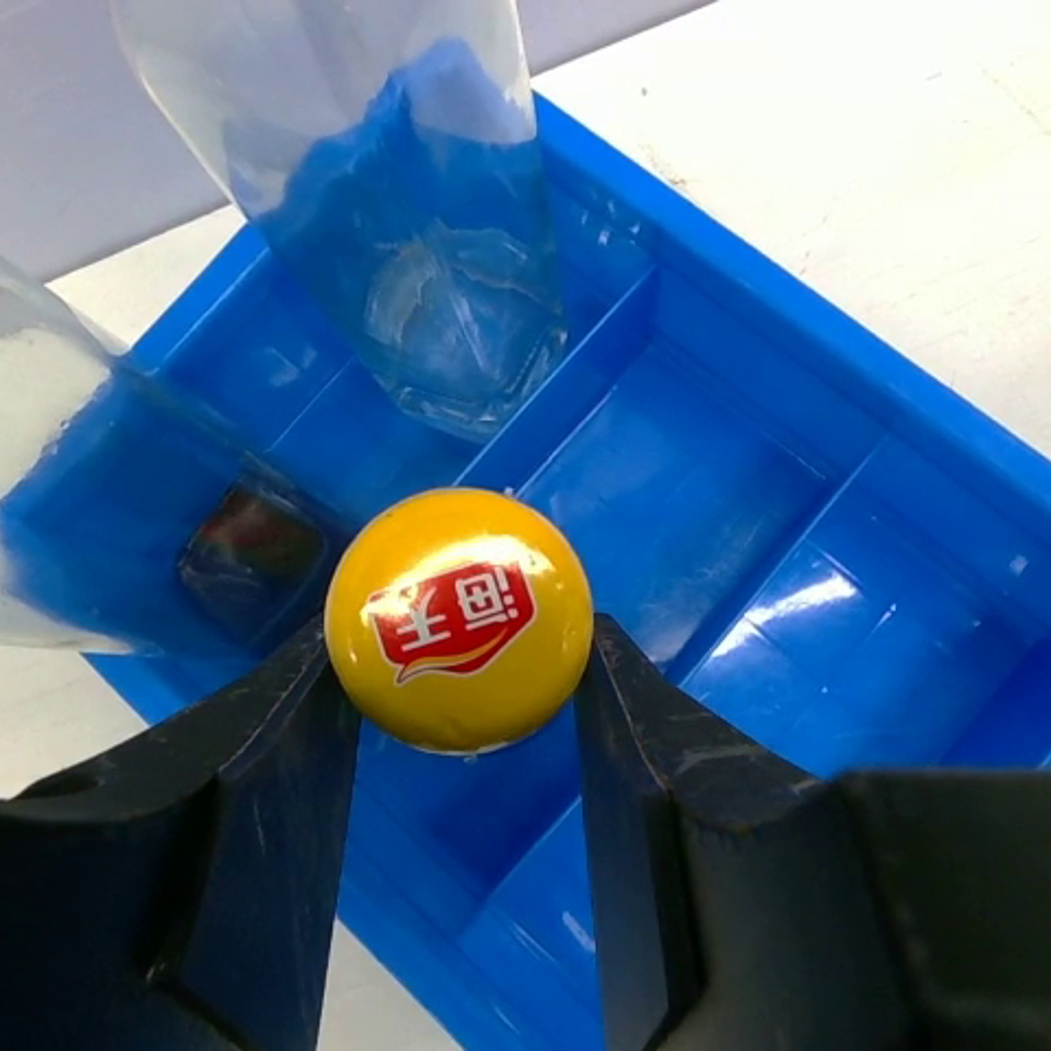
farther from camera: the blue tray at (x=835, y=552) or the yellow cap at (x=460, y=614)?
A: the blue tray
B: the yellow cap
A
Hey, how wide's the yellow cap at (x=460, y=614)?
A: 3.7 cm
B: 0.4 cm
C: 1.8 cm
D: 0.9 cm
A
